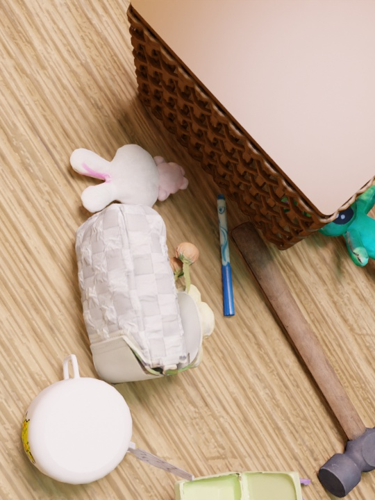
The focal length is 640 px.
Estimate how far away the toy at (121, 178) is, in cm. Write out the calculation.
Endpoints: (81, 194), (188, 184)
Physical size ≈ 11.5 cm
Size in pixels = √((188 - 81)² + (194 - 184)²) = 107 px
Distance from the camera = focal length × physical size / size in pixels = 640 × 11.5 / 107 = 68.8 cm
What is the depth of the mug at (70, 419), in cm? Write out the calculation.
Endpoints: (112, 385), (41, 473)
Physical size ≈ 10.4 cm
Size in pixels = √((112 - 41)² + (473 - 385)²) = 113 px
Distance from the camera = focal length × physical size / size in pixels = 640 × 10.4 / 113 = 58.9 cm
